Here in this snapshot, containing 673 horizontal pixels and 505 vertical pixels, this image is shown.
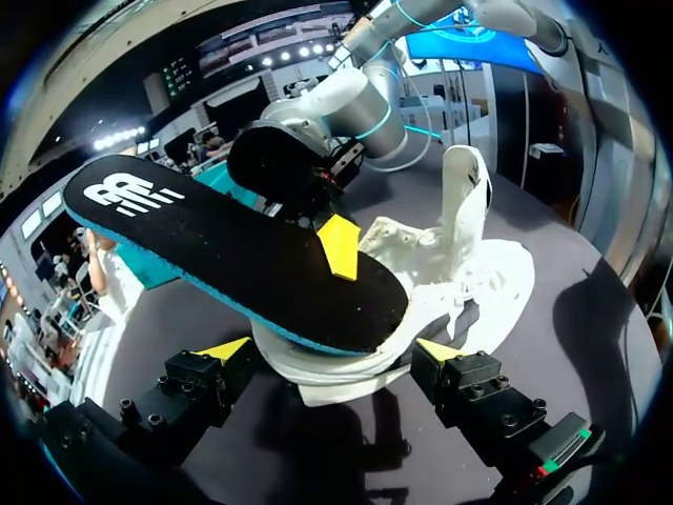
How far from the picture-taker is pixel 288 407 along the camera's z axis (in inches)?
7.09

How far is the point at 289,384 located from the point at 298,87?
3.414 metres

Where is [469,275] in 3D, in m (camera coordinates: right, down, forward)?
(0.098, 0.013, 0.141)

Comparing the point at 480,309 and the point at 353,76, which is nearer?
the point at 480,309

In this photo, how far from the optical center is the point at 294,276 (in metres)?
0.109

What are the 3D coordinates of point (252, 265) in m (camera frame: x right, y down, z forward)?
(-0.036, 0.003, 0.094)

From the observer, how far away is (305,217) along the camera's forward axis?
0.597 ft

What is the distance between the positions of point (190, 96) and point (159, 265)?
6.357 meters

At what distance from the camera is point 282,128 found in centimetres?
16.4

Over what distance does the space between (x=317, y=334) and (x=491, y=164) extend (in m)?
2.148

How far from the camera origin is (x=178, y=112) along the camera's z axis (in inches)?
151.26

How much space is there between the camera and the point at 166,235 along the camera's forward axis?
70 millimetres

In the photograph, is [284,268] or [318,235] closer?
[284,268]

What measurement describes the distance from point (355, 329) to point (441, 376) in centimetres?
5.2

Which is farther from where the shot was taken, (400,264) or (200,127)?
(200,127)

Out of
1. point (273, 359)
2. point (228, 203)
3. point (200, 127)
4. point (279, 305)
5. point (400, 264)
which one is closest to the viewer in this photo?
point (279, 305)

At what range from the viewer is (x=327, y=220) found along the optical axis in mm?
150

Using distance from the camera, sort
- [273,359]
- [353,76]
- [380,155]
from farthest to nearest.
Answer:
[380,155]
[353,76]
[273,359]

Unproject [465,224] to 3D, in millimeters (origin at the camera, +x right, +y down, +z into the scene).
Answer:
(72, -18, 107)

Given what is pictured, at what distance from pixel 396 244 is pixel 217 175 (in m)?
0.671

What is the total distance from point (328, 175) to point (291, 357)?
14.8 centimetres

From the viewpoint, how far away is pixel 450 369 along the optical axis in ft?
0.221

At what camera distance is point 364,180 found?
531 mm
